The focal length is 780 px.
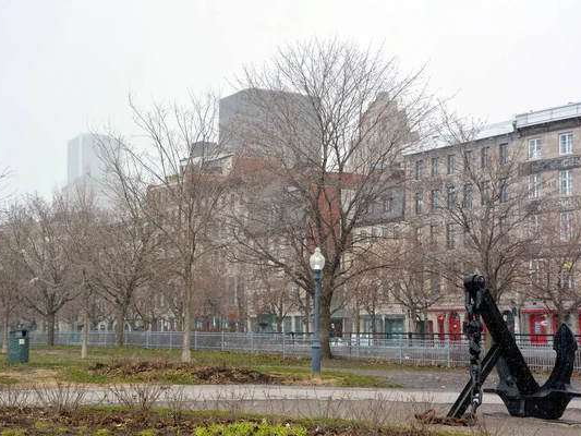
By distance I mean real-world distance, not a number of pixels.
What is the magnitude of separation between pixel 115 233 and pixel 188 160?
1323 centimetres

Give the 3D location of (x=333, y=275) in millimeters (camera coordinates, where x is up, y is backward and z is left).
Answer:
(-2316, -31754, -1719)

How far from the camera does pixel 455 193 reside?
35.1 meters

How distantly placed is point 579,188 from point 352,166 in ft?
96.4

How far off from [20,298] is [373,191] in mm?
26655

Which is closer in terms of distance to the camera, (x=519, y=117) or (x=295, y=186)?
(x=295, y=186)

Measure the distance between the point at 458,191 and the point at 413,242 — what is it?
125 inches

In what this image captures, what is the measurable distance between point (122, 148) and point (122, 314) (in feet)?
48.2

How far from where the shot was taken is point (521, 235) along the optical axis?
3873 centimetres

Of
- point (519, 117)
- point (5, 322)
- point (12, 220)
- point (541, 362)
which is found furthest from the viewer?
point (519, 117)

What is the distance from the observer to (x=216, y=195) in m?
30.2

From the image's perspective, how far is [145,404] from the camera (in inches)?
461

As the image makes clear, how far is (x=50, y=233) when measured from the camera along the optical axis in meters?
49.2

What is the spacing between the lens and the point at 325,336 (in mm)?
33156

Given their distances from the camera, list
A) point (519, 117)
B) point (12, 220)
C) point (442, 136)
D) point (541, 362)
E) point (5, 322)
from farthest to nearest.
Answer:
1. point (519, 117)
2. point (12, 220)
3. point (5, 322)
4. point (442, 136)
5. point (541, 362)

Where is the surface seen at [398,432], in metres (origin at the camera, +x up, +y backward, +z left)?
(-2.75, -10.09, -1.39)

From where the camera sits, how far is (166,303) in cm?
7337

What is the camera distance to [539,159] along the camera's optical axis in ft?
167

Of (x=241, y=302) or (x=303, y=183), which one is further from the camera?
(x=241, y=302)

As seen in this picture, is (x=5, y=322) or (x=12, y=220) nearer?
(x=5, y=322)

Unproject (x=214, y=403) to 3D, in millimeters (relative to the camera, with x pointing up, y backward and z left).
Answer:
(-3440, -14485, 1413)

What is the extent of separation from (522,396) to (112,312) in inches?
2637

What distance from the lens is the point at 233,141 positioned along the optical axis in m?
31.2
